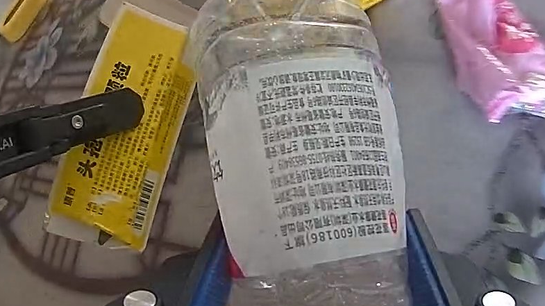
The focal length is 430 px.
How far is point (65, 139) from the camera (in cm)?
13.3
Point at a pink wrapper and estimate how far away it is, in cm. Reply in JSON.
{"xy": [502, 64], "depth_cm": 22.8}
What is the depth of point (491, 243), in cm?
21.5
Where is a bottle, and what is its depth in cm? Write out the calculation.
Location: (289, 73)
Opposite edges: (231, 254), (404, 227)
Size in the image = √((404 − 231)² + (254 − 227)²) = 175 px
Actual size ≈ 4.4 cm
Depth = focal length × actual size / size in the image = 430 × 4.4 / 175 = 10.8 cm
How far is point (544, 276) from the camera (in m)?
0.198
